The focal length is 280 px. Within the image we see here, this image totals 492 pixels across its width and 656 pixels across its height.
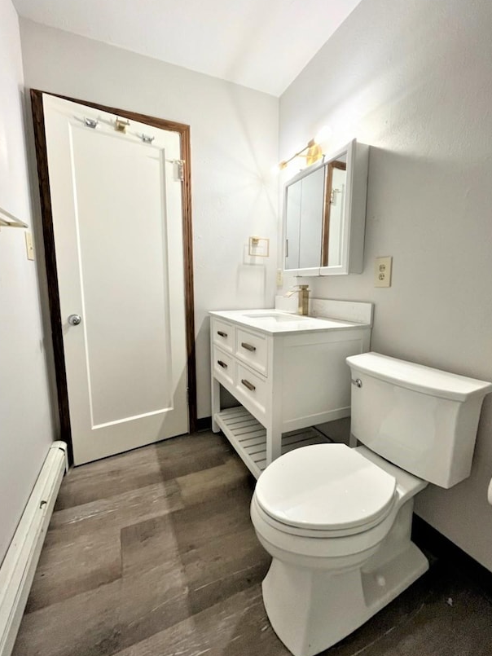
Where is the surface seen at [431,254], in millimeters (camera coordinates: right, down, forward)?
(718, -286, 1071)

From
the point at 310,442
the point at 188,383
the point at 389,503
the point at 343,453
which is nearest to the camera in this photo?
the point at 389,503

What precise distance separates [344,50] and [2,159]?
168 cm

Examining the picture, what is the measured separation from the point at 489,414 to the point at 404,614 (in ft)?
2.33

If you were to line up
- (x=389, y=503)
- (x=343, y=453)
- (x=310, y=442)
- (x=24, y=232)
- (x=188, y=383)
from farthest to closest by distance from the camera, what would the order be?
(x=188, y=383) > (x=310, y=442) > (x=24, y=232) > (x=343, y=453) > (x=389, y=503)

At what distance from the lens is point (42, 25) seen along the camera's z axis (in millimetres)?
1354

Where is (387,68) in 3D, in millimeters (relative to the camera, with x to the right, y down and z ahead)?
(614, -1130, 1180)

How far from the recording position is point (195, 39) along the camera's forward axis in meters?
1.47

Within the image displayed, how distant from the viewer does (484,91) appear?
88 centimetres

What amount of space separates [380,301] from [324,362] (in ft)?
1.28

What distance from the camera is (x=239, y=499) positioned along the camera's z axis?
1.38 m

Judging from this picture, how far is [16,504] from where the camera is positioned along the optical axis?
103 cm

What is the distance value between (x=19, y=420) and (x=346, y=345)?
1422 millimetres

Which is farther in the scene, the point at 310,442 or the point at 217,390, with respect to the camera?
the point at 217,390

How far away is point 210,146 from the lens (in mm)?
1796

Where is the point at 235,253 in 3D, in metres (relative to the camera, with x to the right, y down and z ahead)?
(-0.07, -0.54, 1.97)

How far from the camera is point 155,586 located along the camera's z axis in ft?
3.27

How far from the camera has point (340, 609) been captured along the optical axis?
2.84 ft

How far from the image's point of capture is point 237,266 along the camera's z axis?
199 centimetres

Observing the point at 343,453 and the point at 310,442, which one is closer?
the point at 343,453

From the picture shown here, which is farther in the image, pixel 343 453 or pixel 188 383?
pixel 188 383

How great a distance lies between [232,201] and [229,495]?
180 centimetres

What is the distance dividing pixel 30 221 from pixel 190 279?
878mm
